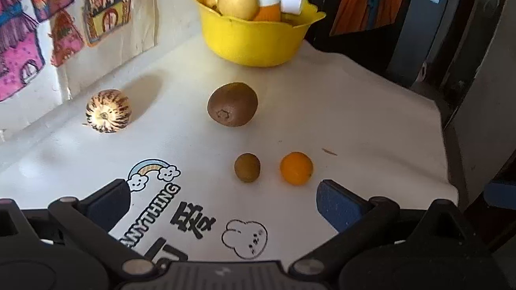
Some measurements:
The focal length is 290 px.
Return the name of the smaller real object: the small brown fruit near [247, 167] or the large kiwi near [231, 104].
Answer: small brown fruit
i want the large kiwi near [231, 104] where the yellow bowl near [252, 41] is. how far left/right, up/down and forward/back in camera terms? Measure in centimeters. Use signs: + is right and up and forward.
Answer: (+3, +9, +8)
Which direction, right or left, gets the small brown fruit near [247, 167] over to the striped round fruit near [107, 110]?
Answer: left
Relative to the photo, should the small brown fruit near [247, 167] be pushed down or up so it arrives at the yellow bowl near [252, 41]?
Answer: up
